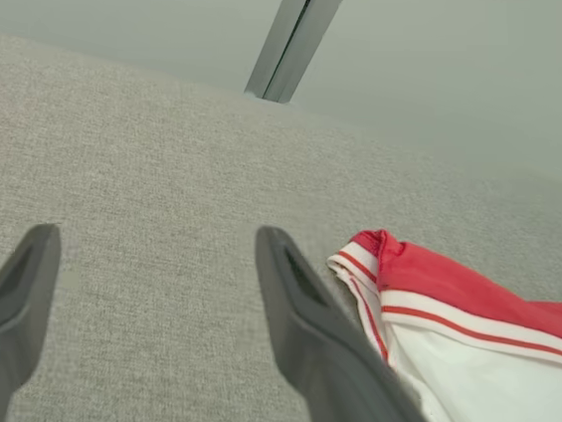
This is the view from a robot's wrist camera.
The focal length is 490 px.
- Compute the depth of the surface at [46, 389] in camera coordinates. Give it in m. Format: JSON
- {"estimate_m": 0.164}
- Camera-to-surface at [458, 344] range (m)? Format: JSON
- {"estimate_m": 0.256}
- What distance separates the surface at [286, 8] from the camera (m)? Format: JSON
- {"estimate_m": 0.690}
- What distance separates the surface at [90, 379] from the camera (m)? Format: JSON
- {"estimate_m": 0.175}
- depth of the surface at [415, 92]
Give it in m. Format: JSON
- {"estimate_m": 0.816}
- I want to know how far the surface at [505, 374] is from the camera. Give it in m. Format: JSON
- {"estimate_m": 0.254}
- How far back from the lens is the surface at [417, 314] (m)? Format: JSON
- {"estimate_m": 0.258}
